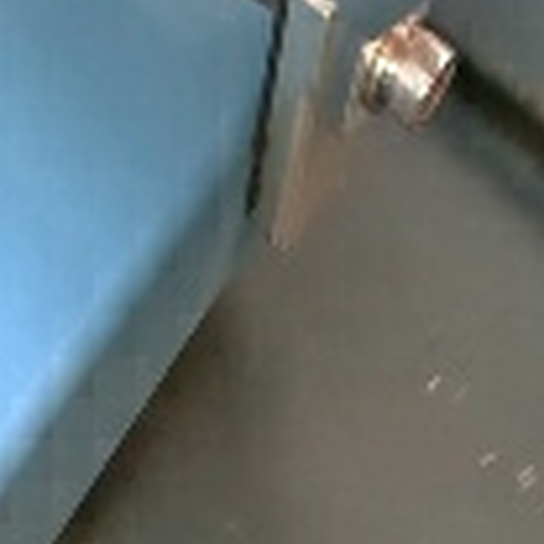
Does the surface at (x=499, y=238) appear deeper in the image than the surface at (x=238, y=65)? Reply YES or NO.
=> YES
I'd like the distance from the camera to the surface at (x=211, y=96).
=> Roughly 0.138 m
Depth estimate for the surface at (x=2, y=7), please.
=> Roughly 0.137 m
I'm trying to figure out if the surface at (x=211, y=389) or the surface at (x=117, y=379) is closer to the camera. Which?
=> The surface at (x=117, y=379)
0.05 m — is the surface at (x=128, y=238) closer than that to the camera? Reply YES or NO.
=> NO
Find the distance between the surface at (x=499, y=238) and the surface at (x=211, y=96).
=> Roughly 0.075 m
